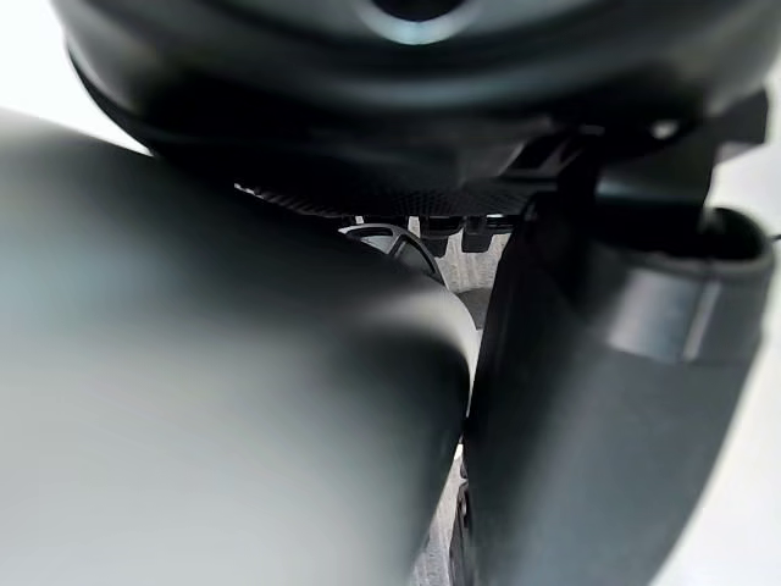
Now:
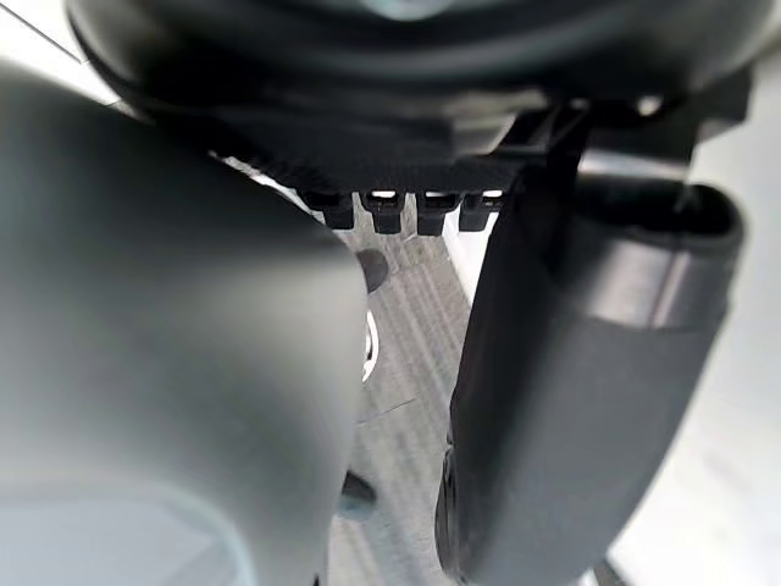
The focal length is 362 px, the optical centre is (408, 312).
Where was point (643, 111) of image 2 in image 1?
moved
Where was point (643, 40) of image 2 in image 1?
on the gripper
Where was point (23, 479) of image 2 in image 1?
out of view
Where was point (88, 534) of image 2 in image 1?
out of view
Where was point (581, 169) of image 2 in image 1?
moved
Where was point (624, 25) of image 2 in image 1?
on the gripper
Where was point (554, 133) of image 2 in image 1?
on the gripper
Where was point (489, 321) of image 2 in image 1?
on the gripper
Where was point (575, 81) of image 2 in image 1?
on the gripper
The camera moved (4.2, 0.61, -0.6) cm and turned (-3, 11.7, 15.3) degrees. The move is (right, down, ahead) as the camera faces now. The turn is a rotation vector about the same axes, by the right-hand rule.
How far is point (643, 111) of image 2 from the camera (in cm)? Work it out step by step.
Match in image 1: it moved, so can't triangulate
Estimated depth: about 4.4 cm
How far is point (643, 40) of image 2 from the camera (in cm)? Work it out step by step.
Match in image 1: it moves with the camera, so can't triangulate
Estimated depth: about 3.9 cm
